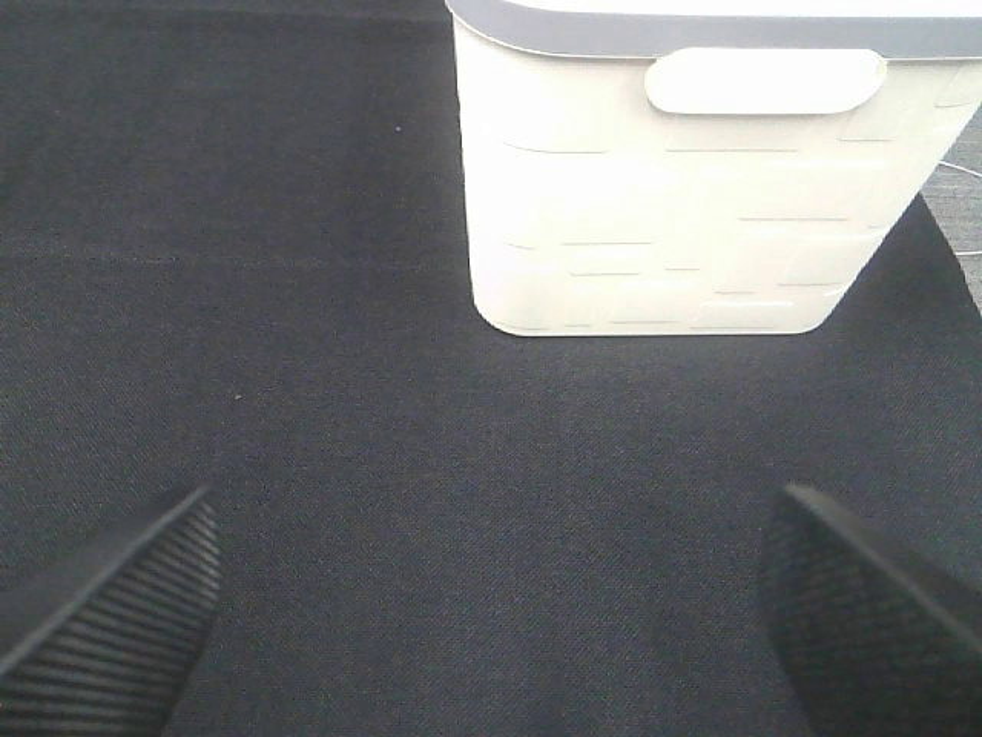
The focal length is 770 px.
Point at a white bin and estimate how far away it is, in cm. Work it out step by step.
Position in the image: (691, 168)
Edge pixels: (465, 167), (935, 167)
Span in pixels = 935 − 465 = 470 px
True span ≈ 21.4 cm
Distance from the camera = focal length × true span ÷ span in pixels = 770 × 21.4 ÷ 470 = 35.1 cm
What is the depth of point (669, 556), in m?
0.37
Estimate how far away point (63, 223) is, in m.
0.49
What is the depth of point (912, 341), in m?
0.47
